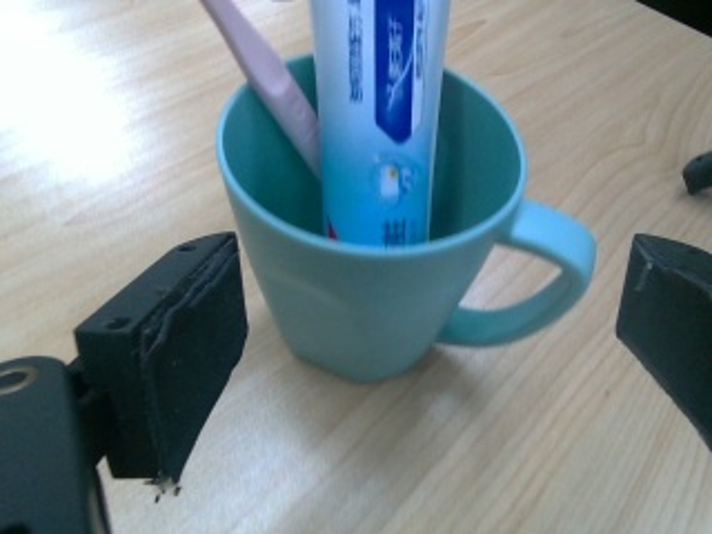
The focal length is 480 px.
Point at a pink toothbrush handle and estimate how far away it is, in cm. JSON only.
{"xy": [265, 76], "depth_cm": 14.0}
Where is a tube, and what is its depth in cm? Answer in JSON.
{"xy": [381, 110], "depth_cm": 13.0}
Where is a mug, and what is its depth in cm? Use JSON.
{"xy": [377, 261], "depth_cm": 11.5}
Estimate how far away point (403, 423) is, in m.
0.193
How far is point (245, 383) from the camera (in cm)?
19.4
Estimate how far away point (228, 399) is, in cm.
18.9
